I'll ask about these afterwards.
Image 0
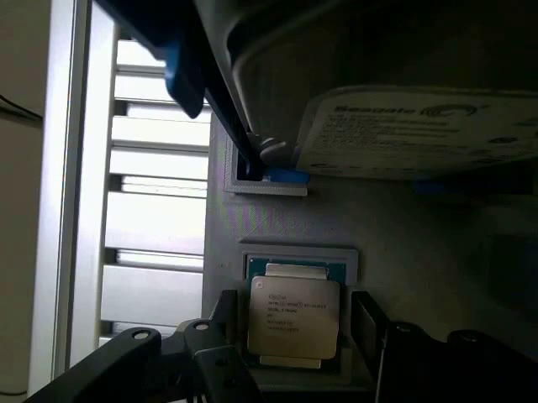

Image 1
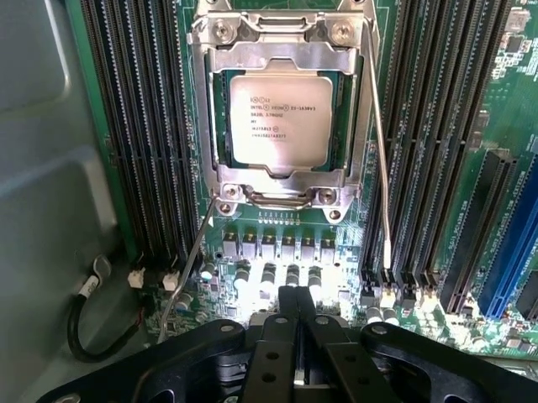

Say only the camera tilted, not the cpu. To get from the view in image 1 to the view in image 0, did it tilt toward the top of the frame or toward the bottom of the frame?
toward the top of the frame
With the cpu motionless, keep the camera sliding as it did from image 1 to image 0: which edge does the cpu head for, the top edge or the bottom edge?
the bottom edge
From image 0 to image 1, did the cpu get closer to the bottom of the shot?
no
